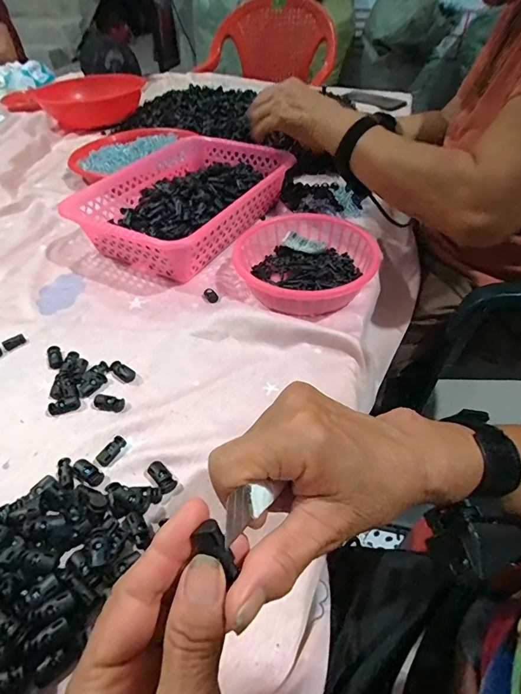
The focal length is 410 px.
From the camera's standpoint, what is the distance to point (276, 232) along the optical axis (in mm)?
549

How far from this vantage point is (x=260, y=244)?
0.539 metres

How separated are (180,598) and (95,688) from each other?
39 millimetres

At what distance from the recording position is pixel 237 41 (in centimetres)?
121.8

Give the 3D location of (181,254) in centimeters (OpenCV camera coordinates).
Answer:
(-9.3, -10.9, 48.0)

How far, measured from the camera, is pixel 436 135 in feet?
2.234

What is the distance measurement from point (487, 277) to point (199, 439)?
1.472 ft

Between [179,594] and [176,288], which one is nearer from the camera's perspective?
[179,594]

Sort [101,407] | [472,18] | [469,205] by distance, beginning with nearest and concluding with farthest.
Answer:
1. [101,407]
2. [469,205]
3. [472,18]

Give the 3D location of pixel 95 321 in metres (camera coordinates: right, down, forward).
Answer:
(-0.191, -0.030, 0.471)

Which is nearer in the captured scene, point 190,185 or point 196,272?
point 196,272

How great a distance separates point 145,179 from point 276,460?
0.560 m

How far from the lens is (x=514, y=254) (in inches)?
20.96

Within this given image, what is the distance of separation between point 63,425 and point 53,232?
14.28 inches

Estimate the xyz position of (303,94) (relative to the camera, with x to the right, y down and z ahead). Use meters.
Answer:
(0.055, -0.320, 0.516)

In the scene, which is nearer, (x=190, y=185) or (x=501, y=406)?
(x=190, y=185)

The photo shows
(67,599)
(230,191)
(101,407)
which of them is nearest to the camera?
(67,599)

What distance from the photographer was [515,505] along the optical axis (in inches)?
10.65

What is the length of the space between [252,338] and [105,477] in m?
0.198

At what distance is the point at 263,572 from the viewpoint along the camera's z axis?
17.0 cm

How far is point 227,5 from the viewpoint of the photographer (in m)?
1.515

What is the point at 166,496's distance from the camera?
333 mm

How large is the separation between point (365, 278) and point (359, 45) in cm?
160.7
